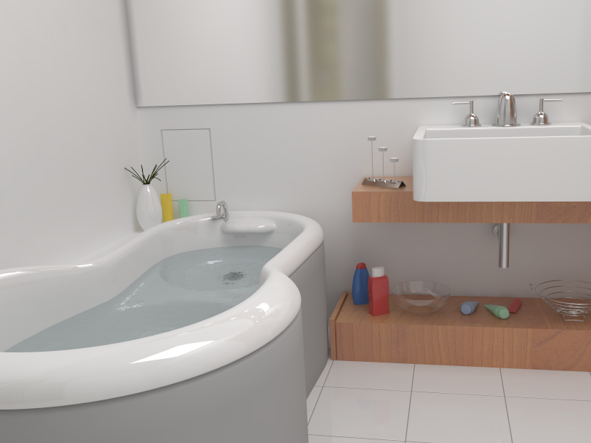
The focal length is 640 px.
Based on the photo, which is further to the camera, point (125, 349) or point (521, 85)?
point (521, 85)

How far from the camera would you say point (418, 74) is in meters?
2.65

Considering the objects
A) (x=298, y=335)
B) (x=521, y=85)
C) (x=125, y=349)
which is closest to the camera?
(x=125, y=349)

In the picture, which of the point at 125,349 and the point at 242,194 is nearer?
the point at 125,349

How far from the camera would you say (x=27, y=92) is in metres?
2.23

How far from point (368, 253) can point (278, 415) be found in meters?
1.49

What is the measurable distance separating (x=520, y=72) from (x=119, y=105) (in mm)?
1693

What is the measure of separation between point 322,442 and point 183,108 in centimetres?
161

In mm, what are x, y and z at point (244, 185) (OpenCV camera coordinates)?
(-234, -162, 2951)

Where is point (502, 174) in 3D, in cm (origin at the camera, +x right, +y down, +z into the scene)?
(70, -16, 215)

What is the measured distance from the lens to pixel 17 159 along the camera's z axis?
2176 millimetres

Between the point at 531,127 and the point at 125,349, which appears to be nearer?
the point at 125,349

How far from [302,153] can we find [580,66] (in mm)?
1194

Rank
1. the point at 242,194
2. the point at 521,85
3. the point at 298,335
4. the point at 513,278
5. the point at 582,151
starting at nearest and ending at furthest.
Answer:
the point at 298,335, the point at 582,151, the point at 521,85, the point at 513,278, the point at 242,194

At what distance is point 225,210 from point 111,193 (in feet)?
1.58

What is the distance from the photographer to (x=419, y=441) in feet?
6.68

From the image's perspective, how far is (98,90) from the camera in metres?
2.66

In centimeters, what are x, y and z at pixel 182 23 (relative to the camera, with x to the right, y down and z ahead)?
(-49, -86, 284)

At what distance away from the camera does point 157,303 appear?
217 cm

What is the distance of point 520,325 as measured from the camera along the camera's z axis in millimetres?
2466

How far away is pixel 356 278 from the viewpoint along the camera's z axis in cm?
277

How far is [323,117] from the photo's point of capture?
2.80 m

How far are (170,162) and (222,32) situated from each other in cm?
64
